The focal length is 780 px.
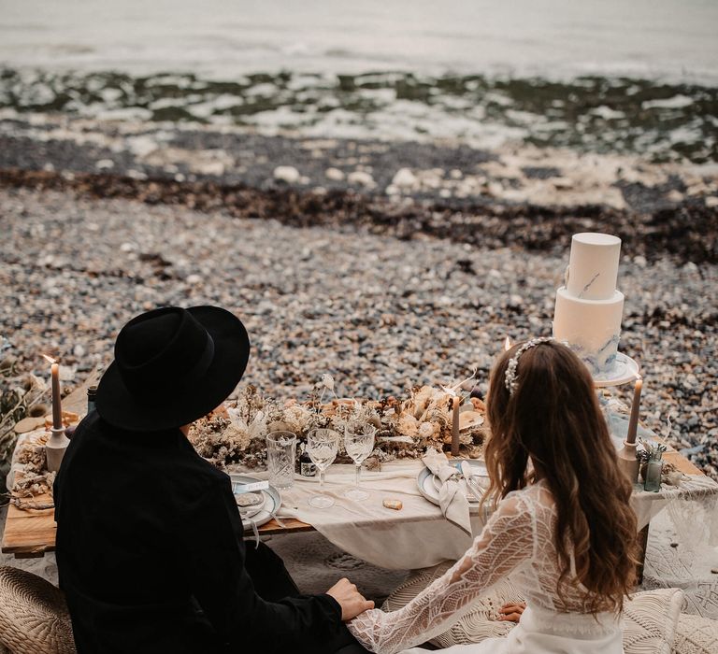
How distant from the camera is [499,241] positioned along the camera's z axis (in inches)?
372

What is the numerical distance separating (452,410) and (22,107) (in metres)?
15.1

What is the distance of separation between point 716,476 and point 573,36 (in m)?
12.9

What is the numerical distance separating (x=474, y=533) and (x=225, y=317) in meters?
1.46

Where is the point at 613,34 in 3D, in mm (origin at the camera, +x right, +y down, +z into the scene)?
(5007, -5760, 15273)

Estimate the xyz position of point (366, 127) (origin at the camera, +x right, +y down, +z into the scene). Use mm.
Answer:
(156, -3927, 15289)

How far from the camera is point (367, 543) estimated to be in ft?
9.70

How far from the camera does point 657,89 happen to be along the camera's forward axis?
14633 mm

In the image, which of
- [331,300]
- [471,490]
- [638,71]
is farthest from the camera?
[638,71]

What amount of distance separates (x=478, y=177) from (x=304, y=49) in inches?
239

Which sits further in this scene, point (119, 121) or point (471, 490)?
point (119, 121)

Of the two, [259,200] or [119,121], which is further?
[119,121]

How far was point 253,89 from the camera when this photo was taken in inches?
644

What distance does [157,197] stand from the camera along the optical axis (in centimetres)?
1122

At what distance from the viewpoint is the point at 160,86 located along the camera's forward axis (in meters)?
16.4

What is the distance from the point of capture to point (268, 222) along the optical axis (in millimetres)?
10125

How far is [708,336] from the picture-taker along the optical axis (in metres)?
6.69

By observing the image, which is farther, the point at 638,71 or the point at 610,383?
the point at 638,71

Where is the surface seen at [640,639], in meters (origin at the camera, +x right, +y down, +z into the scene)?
(0.92, 1.02, 2.53)

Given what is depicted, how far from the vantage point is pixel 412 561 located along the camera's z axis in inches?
120

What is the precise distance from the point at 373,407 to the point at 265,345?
3.21m

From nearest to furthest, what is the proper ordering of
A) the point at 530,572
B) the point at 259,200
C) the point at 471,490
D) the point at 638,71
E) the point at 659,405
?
the point at 530,572 → the point at 471,490 → the point at 659,405 → the point at 259,200 → the point at 638,71

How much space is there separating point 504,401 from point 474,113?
14.1 meters
